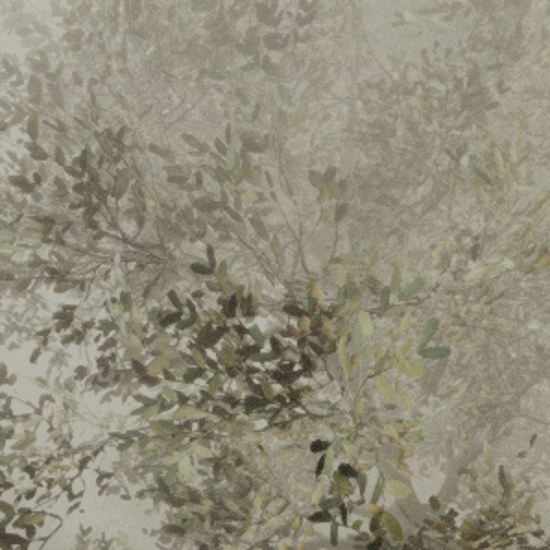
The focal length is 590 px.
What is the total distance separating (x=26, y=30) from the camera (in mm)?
9404

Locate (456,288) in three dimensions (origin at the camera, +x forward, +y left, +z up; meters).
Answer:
(4.97, -1.44, -0.17)

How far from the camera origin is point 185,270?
535cm

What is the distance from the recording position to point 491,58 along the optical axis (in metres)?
9.24

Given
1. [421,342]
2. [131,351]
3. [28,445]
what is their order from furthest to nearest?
1. [28,445]
2. [131,351]
3. [421,342]

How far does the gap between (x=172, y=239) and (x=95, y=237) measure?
912mm

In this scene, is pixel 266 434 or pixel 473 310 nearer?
pixel 266 434

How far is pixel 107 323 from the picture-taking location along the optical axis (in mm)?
5118

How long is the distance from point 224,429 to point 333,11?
19.0 feet

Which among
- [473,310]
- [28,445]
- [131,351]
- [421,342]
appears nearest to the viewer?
[421,342]

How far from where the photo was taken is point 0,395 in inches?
198

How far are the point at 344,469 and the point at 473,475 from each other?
6.18ft

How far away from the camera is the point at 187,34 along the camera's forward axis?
264 inches

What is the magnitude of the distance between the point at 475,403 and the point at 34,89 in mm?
7196

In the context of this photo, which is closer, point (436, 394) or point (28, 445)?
point (28, 445)

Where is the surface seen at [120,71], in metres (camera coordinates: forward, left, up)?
(6.66, 1.66, 2.06)

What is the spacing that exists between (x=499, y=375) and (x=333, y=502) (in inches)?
207

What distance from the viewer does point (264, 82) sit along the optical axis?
892 cm

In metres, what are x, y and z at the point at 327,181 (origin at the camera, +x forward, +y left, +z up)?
(6.36, -0.50, 0.86)

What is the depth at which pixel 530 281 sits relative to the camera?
28.1ft

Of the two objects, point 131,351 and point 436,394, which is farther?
point 436,394

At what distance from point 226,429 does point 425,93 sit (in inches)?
193

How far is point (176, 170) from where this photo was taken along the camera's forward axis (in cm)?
588
